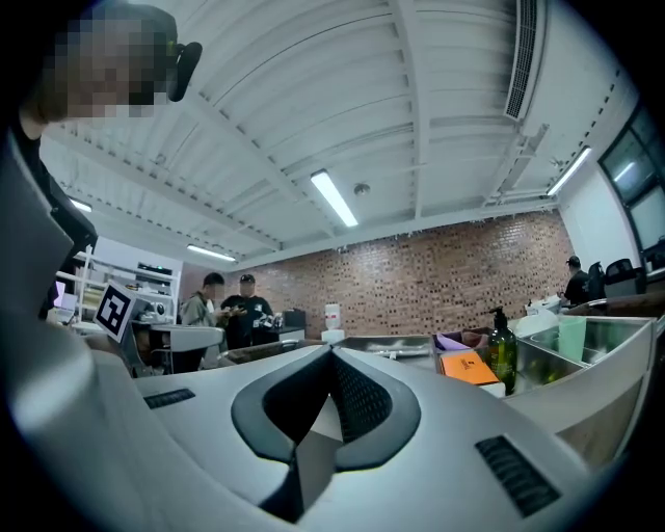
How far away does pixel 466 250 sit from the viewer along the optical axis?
267.0 cm

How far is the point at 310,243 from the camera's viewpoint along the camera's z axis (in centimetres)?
429.3

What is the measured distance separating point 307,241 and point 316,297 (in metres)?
1.629

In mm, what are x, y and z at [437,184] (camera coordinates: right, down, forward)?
(2084, -1616, 2431)

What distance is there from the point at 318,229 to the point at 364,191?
2138 millimetres

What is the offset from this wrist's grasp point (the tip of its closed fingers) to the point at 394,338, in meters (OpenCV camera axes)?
(0.322, 0.278, 0.580)

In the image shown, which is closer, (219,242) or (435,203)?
(435,203)

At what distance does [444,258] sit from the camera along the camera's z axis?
2.845 m

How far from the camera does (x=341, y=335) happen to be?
3157mm

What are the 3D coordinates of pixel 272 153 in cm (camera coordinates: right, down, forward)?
(-78.7, -164.1, 186.3)

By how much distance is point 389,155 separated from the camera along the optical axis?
1.965m

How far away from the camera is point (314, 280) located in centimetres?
400.4

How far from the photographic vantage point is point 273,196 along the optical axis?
2766 mm

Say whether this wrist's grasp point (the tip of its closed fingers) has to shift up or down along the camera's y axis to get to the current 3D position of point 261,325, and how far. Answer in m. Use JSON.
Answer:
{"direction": "down", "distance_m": 0.597}

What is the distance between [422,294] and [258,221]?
13.150ft

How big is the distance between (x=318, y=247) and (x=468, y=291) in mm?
3610

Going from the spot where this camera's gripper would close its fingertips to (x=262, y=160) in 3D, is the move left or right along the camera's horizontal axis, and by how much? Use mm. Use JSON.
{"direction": "left", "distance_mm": 895}

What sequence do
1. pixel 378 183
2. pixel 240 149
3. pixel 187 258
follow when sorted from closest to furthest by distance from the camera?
pixel 240 149 < pixel 378 183 < pixel 187 258

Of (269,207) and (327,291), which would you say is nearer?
(269,207)

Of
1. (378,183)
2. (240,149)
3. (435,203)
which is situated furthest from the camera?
(435,203)

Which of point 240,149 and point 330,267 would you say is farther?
point 330,267

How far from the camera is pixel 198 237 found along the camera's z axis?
389.0 cm

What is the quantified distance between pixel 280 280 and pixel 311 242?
142.6cm

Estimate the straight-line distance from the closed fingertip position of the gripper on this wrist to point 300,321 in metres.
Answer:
3.535

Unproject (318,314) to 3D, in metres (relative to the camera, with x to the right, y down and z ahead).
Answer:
(-0.245, 1.104, 3.752)

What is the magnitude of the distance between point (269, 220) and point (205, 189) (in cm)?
156.3

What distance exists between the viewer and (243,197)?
267.9cm
